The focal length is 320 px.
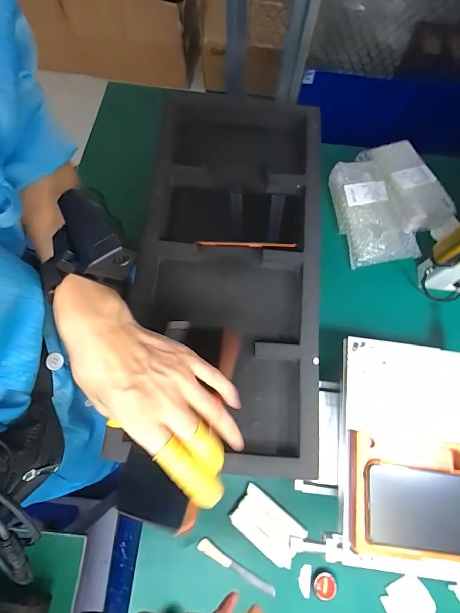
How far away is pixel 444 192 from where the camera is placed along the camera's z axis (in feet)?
1.715

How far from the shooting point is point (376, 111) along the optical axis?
69.1 centimetres

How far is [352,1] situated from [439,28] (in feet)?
2.418

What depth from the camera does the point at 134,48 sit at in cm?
135.8

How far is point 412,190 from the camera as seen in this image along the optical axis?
532mm

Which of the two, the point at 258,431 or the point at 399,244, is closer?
the point at 258,431

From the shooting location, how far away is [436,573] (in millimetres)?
324

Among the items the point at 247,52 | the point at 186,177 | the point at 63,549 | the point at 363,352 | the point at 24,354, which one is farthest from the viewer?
the point at 247,52

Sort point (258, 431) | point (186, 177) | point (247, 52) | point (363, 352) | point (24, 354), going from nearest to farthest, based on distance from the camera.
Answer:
1. point (24, 354)
2. point (258, 431)
3. point (363, 352)
4. point (186, 177)
5. point (247, 52)

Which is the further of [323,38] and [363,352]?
[323,38]

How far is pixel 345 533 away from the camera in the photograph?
0.342 m

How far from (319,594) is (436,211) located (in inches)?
22.58

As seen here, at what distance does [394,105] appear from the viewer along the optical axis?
67.2 cm

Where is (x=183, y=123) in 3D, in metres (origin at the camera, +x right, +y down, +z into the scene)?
(-0.070, -0.271, 0.479)

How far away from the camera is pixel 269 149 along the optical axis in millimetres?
464

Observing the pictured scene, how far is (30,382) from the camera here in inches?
11.66

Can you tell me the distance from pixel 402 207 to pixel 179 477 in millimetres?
522

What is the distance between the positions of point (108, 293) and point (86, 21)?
1581 millimetres

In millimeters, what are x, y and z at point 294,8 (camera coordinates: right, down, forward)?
(109, -506, 549)

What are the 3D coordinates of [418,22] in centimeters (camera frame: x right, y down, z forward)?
(55.0, -82.7, 94.1)

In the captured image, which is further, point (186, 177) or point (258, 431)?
point (186, 177)

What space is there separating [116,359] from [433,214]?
537 mm

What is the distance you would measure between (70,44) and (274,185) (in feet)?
5.005
